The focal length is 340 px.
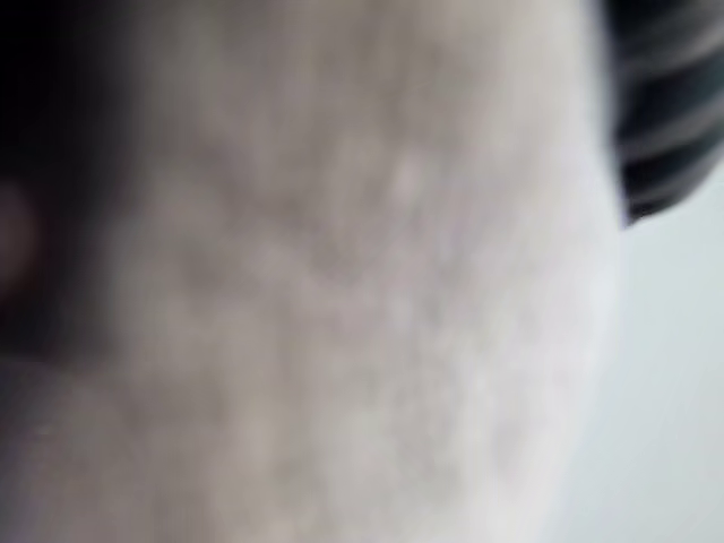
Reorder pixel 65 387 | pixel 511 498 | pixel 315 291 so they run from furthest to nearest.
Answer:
pixel 511 498 > pixel 315 291 > pixel 65 387

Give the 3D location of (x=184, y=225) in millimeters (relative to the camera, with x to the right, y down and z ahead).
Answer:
(-29, -9, 53)

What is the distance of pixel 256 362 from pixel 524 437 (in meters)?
0.054

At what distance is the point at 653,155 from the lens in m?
0.088

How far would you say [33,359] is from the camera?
4.8cm

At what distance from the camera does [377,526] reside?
0.061m

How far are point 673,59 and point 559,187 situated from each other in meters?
0.042

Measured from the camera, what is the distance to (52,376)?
0.129 ft

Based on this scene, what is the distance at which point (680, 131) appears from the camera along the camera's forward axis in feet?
0.283

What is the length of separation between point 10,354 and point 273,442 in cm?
3.8

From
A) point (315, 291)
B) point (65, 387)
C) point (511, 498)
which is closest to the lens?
point (65, 387)

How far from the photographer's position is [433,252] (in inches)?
1.84

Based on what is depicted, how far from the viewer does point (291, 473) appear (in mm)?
55

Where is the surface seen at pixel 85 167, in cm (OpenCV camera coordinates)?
(-4.2, -1.7, 5.0)

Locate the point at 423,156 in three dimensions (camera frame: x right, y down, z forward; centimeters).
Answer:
(0.7, -1.6, 4.5)

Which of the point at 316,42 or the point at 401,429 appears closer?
the point at 316,42

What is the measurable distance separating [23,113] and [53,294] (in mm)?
26

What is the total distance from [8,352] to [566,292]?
87mm

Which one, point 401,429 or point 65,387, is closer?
point 65,387

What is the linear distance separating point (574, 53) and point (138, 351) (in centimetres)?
8.3

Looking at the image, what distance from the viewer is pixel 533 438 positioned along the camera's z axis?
0.228ft

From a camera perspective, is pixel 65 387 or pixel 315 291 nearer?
pixel 65 387

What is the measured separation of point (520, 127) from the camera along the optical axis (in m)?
0.051
